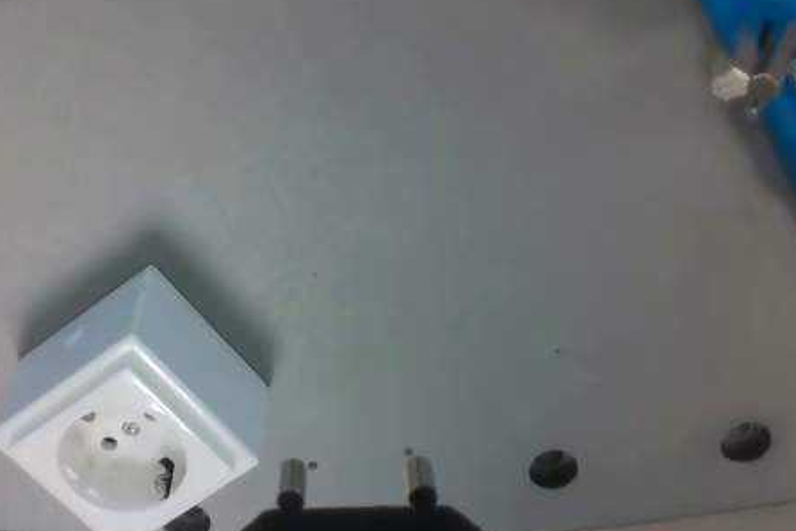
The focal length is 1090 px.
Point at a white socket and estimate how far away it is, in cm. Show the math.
Position in the image: (136, 414)
Edges: (52, 494), (218, 335)
Size in the image = √((218 - 52)² + (494 - 335)²) = 230 px
True size ≈ 7.4 cm
Distance = focal length × true size / size in the image = 1090 × 7.4 / 230 = 35.1 cm
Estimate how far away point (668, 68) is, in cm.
33.0
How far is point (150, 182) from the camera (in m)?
0.346
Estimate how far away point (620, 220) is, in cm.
35.4
